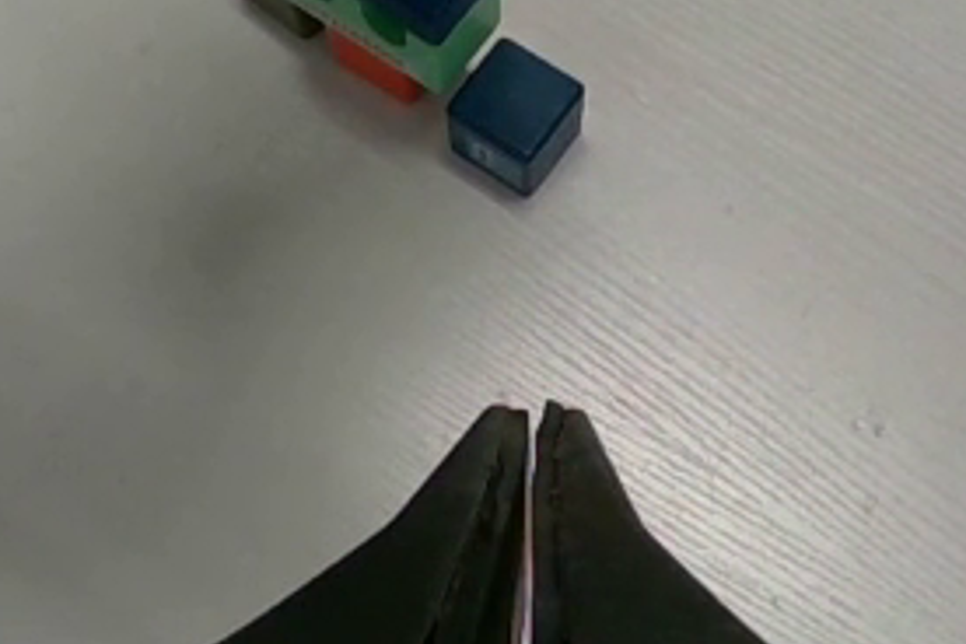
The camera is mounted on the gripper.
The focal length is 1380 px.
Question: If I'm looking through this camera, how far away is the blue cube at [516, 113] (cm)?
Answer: About 39.3 centimeters.

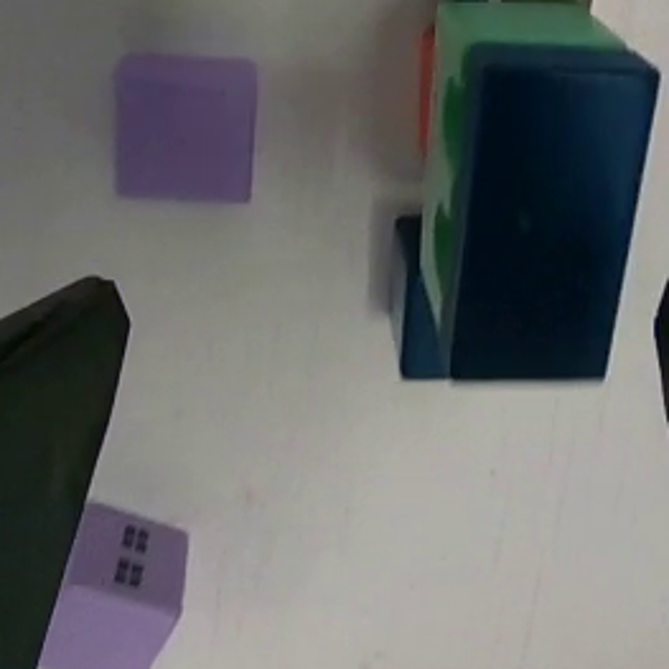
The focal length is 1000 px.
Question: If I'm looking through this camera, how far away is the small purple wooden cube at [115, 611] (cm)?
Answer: About 24.4 centimeters.

